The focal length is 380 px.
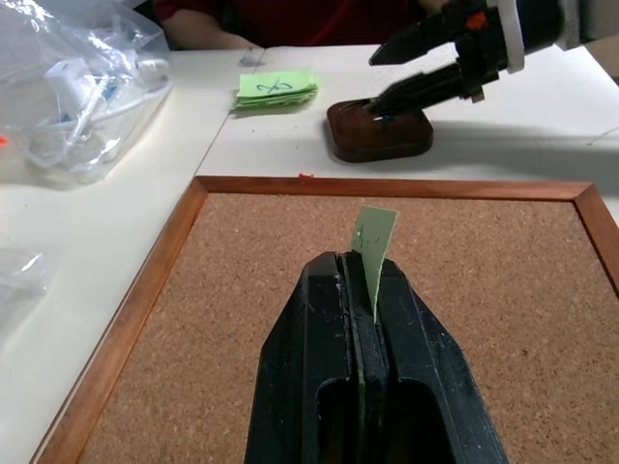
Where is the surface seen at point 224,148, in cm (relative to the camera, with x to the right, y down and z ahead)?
(-8.0, -8.2, 36.3)

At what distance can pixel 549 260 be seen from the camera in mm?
226

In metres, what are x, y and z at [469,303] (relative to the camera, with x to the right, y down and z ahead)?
(0.090, 0.039, 0.212)

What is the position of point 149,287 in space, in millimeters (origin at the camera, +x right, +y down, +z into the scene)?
(-99, 33, 236)

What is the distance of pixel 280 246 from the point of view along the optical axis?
254 millimetres

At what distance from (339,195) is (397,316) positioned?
0.221 m

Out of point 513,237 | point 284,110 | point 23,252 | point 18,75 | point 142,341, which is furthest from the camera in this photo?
point 284,110

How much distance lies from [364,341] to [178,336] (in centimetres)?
17.5

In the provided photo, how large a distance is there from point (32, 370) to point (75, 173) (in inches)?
7.33

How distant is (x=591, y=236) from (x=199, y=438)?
0.828ft

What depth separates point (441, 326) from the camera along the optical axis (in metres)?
0.069

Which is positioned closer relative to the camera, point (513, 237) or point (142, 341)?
point (142, 341)

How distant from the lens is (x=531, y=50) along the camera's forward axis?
0.261 metres

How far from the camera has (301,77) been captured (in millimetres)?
433

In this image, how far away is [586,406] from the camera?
17.0 cm

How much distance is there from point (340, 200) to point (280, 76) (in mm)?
232

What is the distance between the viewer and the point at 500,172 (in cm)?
29.7

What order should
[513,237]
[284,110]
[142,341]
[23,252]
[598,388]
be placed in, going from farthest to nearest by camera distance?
[284,110] → [23,252] → [513,237] → [142,341] → [598,388]

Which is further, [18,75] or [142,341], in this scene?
[18,75]

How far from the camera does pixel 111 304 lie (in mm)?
237

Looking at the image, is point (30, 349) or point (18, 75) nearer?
point (30, 349)

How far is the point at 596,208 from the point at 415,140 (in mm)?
138

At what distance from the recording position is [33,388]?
0.204 m
